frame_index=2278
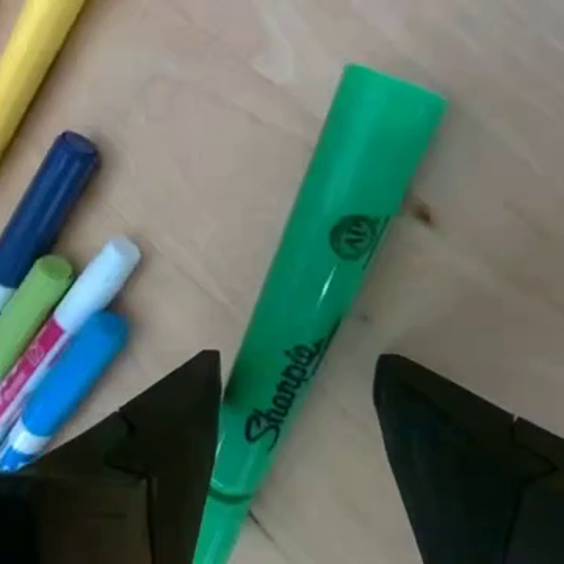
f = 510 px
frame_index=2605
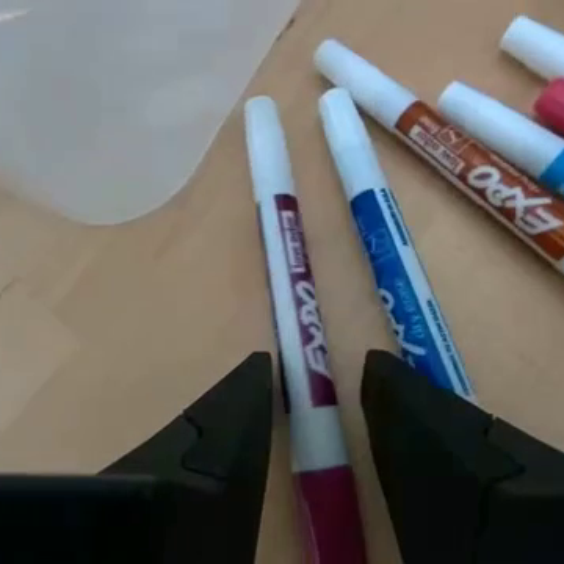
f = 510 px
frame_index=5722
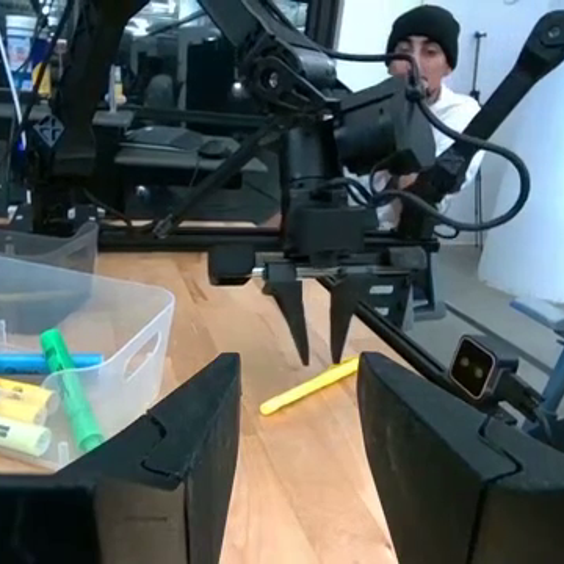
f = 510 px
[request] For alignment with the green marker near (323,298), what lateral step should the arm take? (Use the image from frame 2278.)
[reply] right: 2 mm
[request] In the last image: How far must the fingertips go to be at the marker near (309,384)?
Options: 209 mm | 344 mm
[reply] 344 mm
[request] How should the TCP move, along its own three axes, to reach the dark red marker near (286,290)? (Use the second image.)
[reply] left: 4 mm, up: 18 mm, forward: 4 mm
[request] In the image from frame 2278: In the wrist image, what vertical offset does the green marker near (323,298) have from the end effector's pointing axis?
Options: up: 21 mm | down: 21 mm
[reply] up: 21 mm
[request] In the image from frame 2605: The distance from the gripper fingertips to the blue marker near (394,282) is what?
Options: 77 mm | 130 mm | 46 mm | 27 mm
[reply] 27 mm
